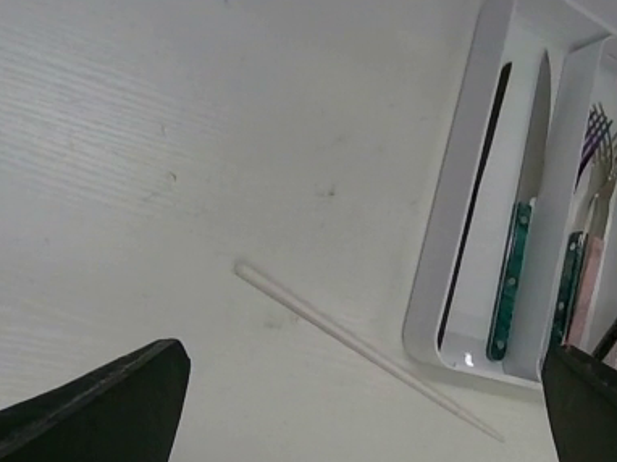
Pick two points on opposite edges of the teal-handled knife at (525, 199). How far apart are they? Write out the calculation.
Physical size ≈ 22.1 cm
Opposite edges: (495, 359), (550, 70)
Size in pixels = sqrt((550 - 495)^2 + (359 - 70)^2) = 294 px
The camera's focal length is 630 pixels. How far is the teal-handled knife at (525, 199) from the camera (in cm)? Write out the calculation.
Depth = focal length * physical size / size in pixels = 630 * 22.1 / 294 = 47.4 cm
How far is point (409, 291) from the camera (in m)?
0.423
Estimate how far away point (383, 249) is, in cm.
41.4
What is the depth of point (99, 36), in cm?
33.5
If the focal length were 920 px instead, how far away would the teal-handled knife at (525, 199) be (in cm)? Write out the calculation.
Depth = focal length * physical size / size in pixels = 920 * 22.1 / 294 = 69.2 cm
